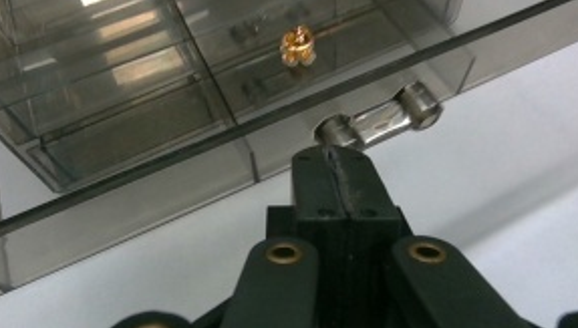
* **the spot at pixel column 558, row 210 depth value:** 7.5 inches
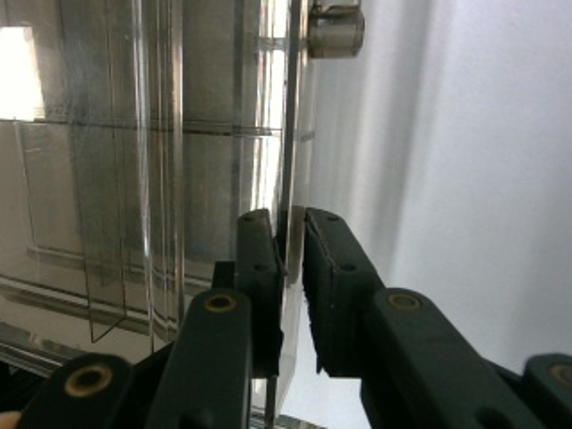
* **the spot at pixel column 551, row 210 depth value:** 6.4 inches
